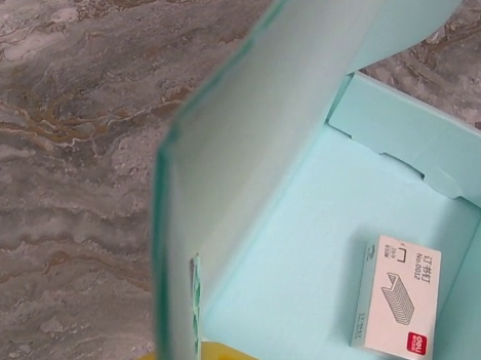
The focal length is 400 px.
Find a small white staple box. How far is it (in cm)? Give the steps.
Location: (396, 309)
Edge pixels: (391, 353), (408, 243)
Apparent size = √((408 − 391)² + (353 − 243)²) = 111 px
True size ≈ 5.3 cm
Depth = focal length × true size ÷ apparent size = 400 × 5.3 ÷ 111 = 19.1 cm
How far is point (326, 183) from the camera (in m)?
0.221
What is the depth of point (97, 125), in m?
0.236
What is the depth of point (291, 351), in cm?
19.2
